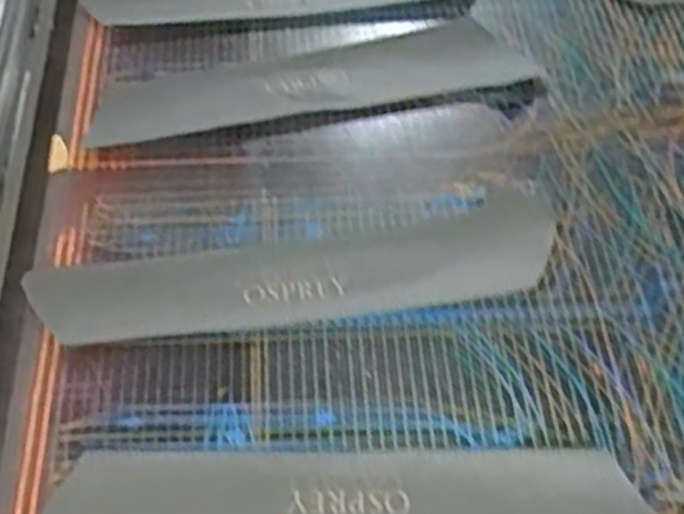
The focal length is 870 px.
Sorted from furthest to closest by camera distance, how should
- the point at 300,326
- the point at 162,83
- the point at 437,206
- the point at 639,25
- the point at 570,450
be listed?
1. the point at 639,25
2. the point at 162,83
3. the point at 437,206
4. the point at 300,326
5. the point at 570,450

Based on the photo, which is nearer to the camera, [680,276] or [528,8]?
[680,276]

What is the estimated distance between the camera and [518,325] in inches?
29.61

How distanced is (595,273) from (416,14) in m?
0.38

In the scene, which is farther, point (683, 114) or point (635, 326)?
point (683, 114)

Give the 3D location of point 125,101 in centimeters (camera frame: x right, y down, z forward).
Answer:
(-22.4, -16.1, 88.1)

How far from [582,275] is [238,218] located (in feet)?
1.03

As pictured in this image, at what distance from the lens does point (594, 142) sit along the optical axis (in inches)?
34.59

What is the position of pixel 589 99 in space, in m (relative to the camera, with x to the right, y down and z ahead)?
(0.257, -0.164, 0.916)

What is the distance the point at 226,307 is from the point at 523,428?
0.26 m

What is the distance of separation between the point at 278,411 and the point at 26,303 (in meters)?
0.24

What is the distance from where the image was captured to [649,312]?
0.77m

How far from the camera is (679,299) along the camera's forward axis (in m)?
0.77

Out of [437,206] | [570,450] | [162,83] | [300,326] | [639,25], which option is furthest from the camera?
[639,25]

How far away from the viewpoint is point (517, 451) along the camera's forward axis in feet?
2.23

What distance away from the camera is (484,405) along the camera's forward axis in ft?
2.32

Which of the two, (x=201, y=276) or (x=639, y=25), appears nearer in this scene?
(x=201, y=276)

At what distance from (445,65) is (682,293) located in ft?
1.11

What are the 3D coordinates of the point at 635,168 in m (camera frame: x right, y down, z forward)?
(0.286, -0.087, 0.860)

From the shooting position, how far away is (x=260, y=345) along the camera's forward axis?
72.6cm

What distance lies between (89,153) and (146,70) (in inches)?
5.16

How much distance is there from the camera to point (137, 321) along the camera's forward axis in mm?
728

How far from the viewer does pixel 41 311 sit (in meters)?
0.73
